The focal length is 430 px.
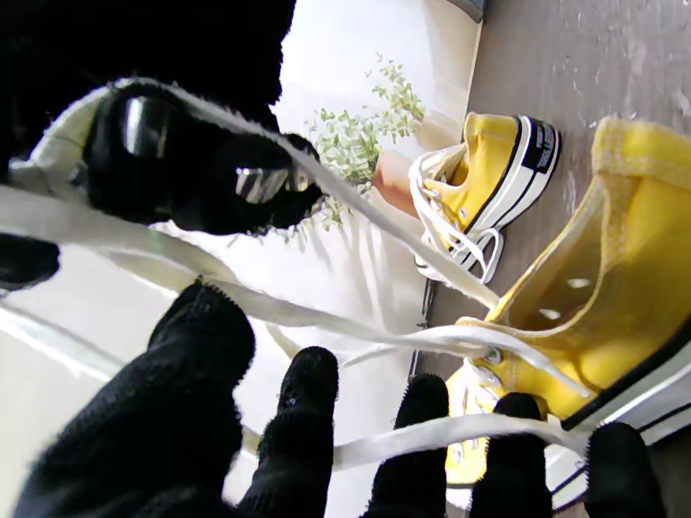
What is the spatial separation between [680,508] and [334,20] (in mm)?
645

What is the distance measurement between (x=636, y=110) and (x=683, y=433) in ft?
0.538

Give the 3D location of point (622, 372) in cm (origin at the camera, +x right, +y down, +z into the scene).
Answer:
(7.6, 3.1, 10.9)

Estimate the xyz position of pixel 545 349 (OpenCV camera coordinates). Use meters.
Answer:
(0.059, 0.027, 0.121)

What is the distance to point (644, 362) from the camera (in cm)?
10.4

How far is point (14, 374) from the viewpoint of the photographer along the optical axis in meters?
0.413

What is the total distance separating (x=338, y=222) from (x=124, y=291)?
0.242 m

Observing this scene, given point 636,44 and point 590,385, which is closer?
point 590,385

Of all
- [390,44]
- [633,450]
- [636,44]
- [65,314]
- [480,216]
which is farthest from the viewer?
[390,44]

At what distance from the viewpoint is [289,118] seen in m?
0.559

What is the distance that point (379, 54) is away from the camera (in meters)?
0.620

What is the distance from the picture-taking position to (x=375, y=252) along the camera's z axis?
53.8 cm

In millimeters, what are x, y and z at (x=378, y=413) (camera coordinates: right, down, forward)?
(39, 181, 490)

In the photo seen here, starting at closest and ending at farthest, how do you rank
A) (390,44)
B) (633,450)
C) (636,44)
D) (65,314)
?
(633,450) < (636,44) < (65,314) < (390,44)

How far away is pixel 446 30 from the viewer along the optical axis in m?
0.667

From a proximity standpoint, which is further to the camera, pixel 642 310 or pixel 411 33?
pixel 411 33

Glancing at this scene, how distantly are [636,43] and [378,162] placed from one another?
348 millimetres

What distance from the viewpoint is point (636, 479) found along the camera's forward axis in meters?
0.086

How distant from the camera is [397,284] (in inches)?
21.16

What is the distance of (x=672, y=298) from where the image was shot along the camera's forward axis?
97mm

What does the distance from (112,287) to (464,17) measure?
2.056ft

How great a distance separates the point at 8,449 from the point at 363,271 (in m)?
0.379

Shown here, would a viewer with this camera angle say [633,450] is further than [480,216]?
No
